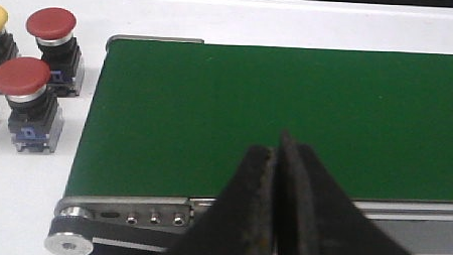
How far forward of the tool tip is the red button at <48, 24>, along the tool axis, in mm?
about 302 mm

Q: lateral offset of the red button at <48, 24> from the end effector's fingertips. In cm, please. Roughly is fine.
18 cm left

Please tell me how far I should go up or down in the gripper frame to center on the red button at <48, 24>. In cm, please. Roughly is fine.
4 cm down

